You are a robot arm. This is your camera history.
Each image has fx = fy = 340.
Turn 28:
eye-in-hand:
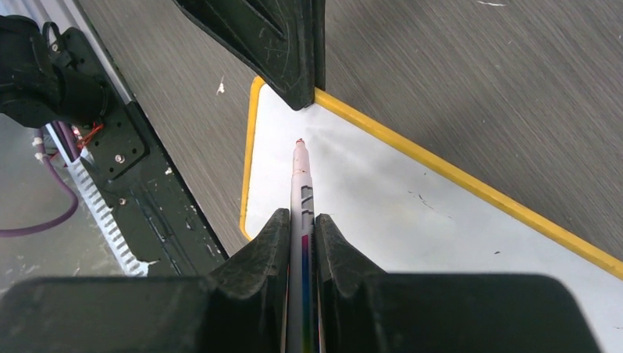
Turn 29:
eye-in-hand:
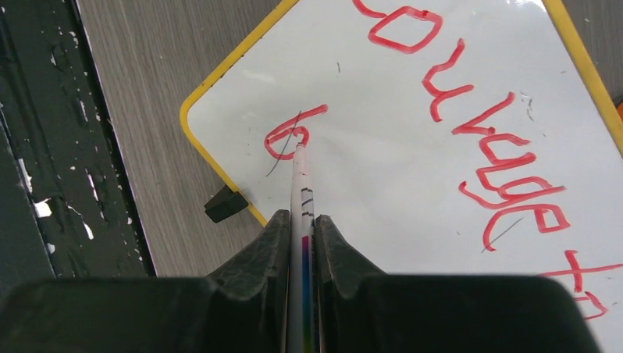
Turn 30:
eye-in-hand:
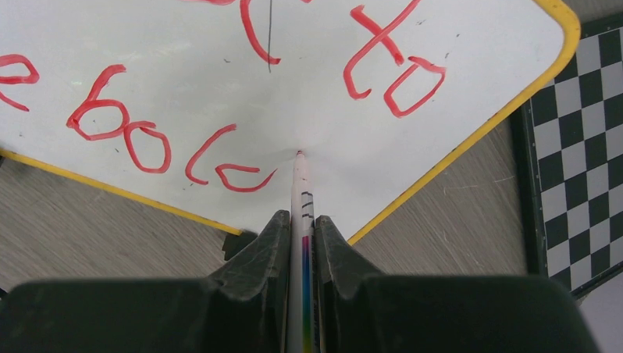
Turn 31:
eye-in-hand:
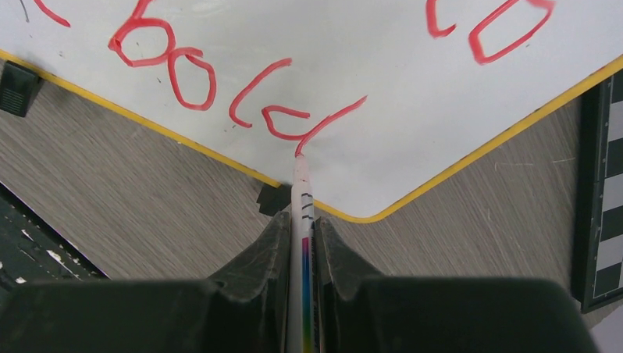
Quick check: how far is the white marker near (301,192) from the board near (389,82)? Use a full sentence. The distance of the white marker near (301,192) from the board near (389,82) is about 6.6 cm.
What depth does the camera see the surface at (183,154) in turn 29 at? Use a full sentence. The z-distance from the camera to the surface at (183,154) in turn 29 is 27.0 cm.
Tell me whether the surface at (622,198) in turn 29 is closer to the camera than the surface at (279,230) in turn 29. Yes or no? No
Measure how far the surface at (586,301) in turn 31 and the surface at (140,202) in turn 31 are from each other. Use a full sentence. The distance separating the surface at (586,301) in turn 31 and the surface at (140,202) in turn 31 is roughly 46.0 cm.
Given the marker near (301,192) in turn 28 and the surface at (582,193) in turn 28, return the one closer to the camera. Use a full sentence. Looking at the marker near (301,192) in turn 28 and the surface at (582,193) in turn 28, what sits nearer the lens is the marker near (301,192) in turn 28.
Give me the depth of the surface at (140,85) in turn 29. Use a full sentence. Looking through the camera, the surface at (140,85) in turn 29 is about 25.8 cm away.
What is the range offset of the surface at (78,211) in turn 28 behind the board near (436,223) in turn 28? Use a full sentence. The difference in camera distance, the surface at (78,211) in turn 28 minus the board near (436,223) in turn 28, is 25.3 cm.
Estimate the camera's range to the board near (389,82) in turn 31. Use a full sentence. The board near (389,82) in turn 31 appears at a camera distance of 15.8 cm.
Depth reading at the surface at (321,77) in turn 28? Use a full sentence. The camera is separated from the surface at (321,77) in turn 28 by 17.1 cm.
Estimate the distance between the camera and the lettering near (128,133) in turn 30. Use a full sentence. The z-distance from the camera to the lettering near (128,133) in turn 30 is 18.3 cm.
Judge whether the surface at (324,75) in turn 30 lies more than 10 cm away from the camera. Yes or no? Yes
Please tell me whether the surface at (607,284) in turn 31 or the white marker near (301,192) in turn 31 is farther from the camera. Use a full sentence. Of the surface at (607,284) in turn 31 and the white marker near (301,192) in turn 31, the more remote from the camera is the surface at (607,284) in turn 31.
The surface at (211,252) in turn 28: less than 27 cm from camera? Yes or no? No
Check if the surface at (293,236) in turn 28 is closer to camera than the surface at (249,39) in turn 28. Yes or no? Yes
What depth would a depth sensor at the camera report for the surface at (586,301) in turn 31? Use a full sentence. Relative to the camera, the surface at (586,301) in turn 31 sits at a depth of 36.6 cm.
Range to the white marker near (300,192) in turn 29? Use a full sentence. The estimated depth of the white marker near (300,192) in turn 29 from the camera is 14.9 cm.
